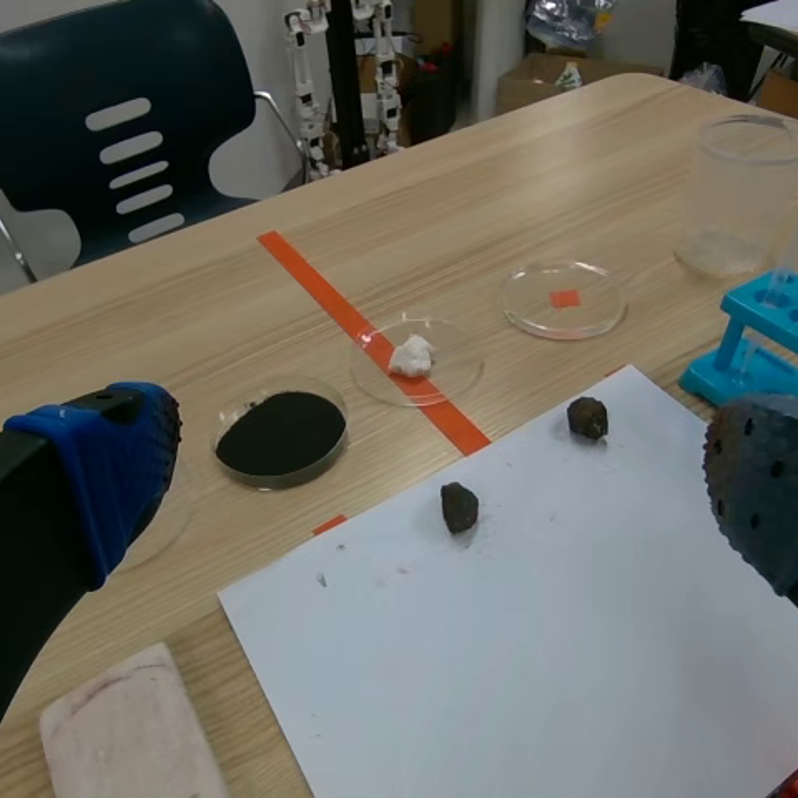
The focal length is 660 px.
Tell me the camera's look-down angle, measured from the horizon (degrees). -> roughly 44 deg
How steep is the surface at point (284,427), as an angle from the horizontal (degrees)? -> roughly 3 deg
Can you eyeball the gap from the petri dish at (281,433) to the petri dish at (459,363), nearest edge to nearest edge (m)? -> roughly 0.019 metres
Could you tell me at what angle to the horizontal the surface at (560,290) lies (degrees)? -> roughly 1 deg
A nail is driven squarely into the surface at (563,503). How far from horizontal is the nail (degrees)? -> roughly 90 deg
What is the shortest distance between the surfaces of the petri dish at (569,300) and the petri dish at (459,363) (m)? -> roughly 0.036 metres
